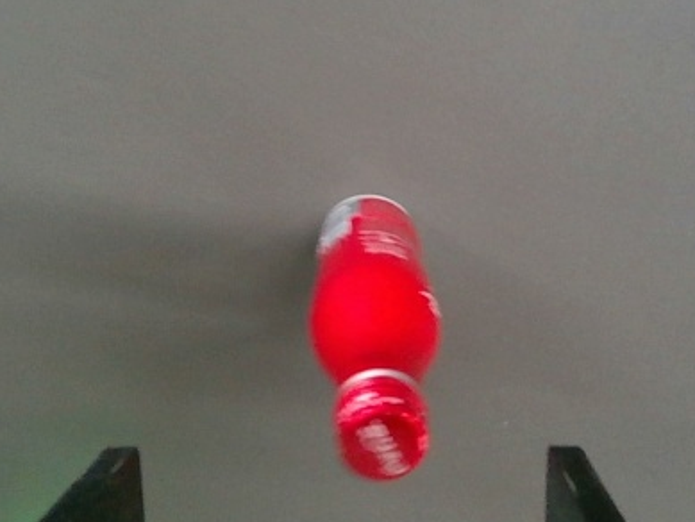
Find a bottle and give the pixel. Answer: (374, 324)
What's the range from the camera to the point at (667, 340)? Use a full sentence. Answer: The point at (667, 340) appears at a camera distance of 39.9cm.
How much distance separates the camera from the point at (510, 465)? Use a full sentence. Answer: The point at (510, 465) is at a depth of 42.5cm.
